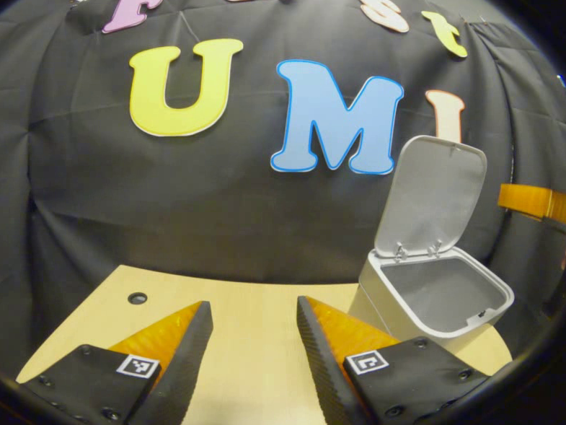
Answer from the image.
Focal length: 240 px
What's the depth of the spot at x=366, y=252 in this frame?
75.4 cm.
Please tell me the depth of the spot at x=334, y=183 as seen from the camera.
65.6 cm.
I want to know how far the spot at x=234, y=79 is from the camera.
52.3 cm.
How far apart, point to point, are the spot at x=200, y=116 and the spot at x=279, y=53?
31.3 cm.
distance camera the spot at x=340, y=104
57.0 cm.
